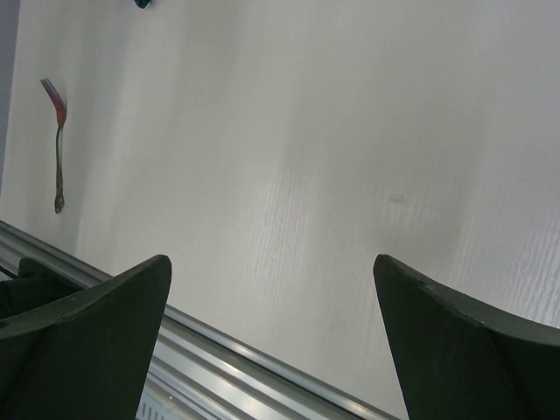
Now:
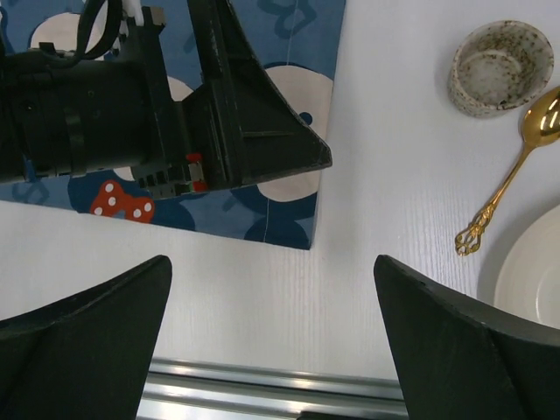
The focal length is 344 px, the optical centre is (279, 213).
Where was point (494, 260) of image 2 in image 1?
out of view
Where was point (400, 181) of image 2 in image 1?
out of view
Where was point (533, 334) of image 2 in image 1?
on the gripper
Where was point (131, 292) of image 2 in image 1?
on the gripper
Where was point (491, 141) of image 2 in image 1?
out of view
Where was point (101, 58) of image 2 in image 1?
moved
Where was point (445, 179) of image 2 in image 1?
out of view
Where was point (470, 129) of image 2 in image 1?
out of view
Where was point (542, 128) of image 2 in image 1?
out of view
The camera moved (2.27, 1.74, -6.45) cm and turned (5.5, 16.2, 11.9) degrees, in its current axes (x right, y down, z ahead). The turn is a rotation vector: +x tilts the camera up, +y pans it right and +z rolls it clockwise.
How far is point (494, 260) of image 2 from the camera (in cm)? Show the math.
In image 1: out of view, so can't triangulate
Estimated depth ≈ 30.5 cm
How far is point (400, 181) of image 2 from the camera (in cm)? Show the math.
In image 1: out of view, so can't triangulate
Estimated depth ≈ 32.4 cm
